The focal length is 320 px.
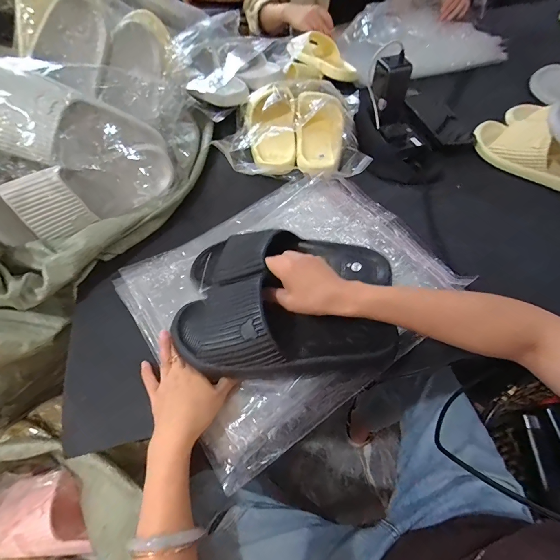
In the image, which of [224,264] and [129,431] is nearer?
[129,431]

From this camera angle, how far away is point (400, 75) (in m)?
0.582

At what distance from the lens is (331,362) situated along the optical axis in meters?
0.370

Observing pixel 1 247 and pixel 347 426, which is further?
pixel 347 426

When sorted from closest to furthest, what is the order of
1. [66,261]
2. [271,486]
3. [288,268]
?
[288,268]
[66,261]
[271,486]

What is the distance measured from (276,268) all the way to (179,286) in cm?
16.2

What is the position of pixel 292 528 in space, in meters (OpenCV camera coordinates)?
(0.020, 0.409, 0.528)

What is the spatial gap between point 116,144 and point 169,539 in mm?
495

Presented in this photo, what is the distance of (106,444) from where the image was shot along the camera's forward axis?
0.374m

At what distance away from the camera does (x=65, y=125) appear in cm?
45.0

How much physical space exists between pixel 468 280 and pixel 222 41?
0.700 m

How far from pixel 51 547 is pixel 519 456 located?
102.0cm

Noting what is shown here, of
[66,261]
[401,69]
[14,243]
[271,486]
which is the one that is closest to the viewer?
[66,261]

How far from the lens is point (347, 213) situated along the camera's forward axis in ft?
1.774

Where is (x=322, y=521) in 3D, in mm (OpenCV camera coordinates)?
(72, 409, 545)

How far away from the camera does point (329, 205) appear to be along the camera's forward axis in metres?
0.549

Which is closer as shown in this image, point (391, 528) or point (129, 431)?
point (129, 431)

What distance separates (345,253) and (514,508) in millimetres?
476

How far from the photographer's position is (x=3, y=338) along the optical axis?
435 mm

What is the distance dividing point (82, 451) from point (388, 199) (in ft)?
1.975

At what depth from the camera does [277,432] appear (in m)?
0.365

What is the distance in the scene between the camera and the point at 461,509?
0.487 m

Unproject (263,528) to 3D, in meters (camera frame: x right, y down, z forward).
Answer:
(-0.027, 0.404, 0.521)
